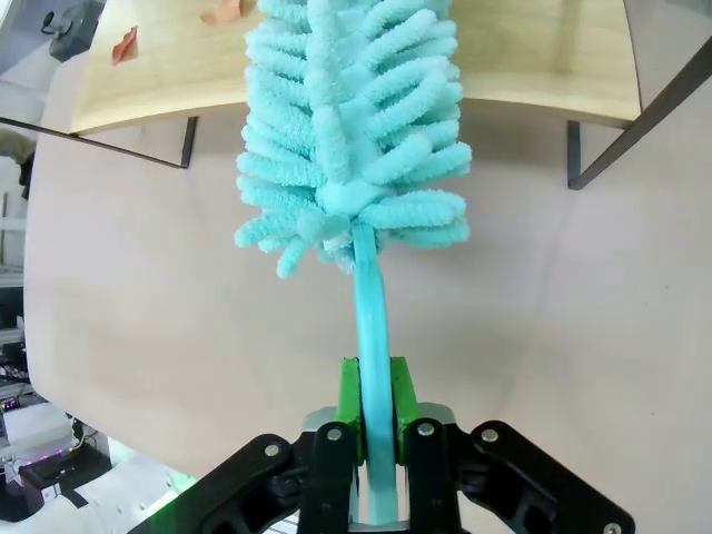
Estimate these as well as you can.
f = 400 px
(1) How far does the camera sit from the teal duster seen at column 350, row 135 (centimeters)? Answer in JSON.
Solution: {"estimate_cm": 13.1}
(2) When you look at this picture and think about how far things are from the camera, which would you say is nearer, the point at column 619, row 371 or the point at column 428, row 233? Answer in JSON.
Solution: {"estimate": "point at column 428, row 233"}
(3) Compute the norm of the vector from the shelf seen at column 534, row 55 to the teal duster seen at column 350, row 135. Measure in centimeters. Answer in JSON.
Solution: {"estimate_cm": 11.1}
(4) I'd like to know how much farther the point at column 546, row 238 is than the shelf seen at column 534, row 55 from where the camera is. Measure in centimeters. Answer in JSON.
Solution: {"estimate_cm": 14.9}
